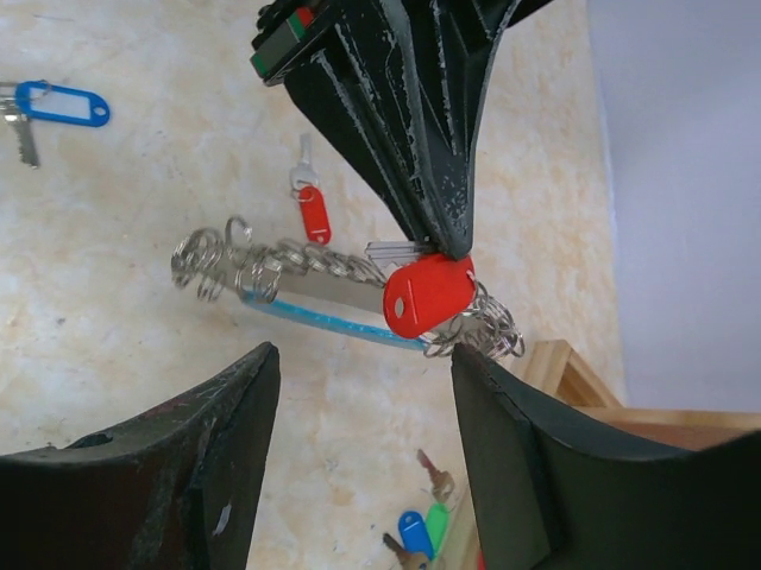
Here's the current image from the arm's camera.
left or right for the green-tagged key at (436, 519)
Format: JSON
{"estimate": "right"}
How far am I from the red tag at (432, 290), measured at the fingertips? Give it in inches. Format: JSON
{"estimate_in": 1.1}
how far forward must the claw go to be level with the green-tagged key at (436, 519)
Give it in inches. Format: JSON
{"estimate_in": 0.9}
